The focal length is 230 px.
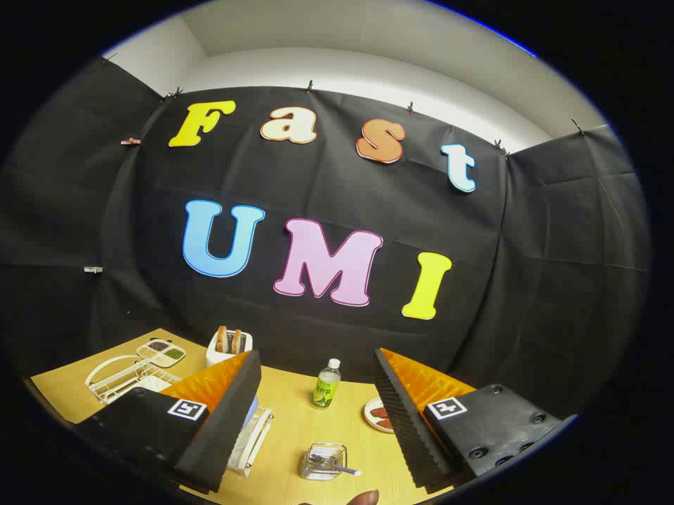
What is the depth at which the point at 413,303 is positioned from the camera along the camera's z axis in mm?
845

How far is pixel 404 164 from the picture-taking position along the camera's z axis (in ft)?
2.811

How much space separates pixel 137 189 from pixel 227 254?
628mm

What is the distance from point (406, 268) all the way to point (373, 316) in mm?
241

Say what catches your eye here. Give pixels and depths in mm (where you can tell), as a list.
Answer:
- tabletop (295,407): 502 mm
- dish rack (250,438)

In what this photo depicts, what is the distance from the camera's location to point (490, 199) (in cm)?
89.8

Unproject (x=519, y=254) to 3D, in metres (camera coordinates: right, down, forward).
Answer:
(0.860, -0.003, 0.831)

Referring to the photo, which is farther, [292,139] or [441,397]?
[292,139]

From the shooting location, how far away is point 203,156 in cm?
76.7

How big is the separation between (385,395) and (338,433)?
0.543 m

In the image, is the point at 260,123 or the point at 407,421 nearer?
the point at 407,421

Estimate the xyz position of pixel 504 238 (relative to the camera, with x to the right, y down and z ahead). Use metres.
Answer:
(0.809, -0.085, 0.893)

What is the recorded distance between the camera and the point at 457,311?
0.872m

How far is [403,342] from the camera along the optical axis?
0.836 meters

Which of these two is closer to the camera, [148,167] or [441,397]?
[441,397]

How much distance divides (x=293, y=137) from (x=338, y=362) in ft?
3.024

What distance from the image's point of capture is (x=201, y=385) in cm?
8.0

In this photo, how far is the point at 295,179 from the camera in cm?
80.5
